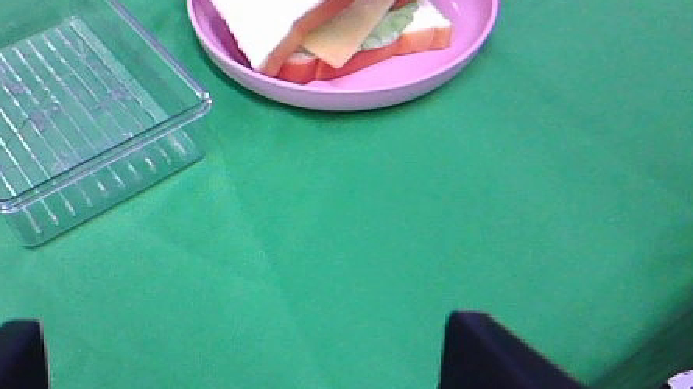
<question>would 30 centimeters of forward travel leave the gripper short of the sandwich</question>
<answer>Yes</answer>
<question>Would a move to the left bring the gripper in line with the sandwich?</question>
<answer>No</answer>
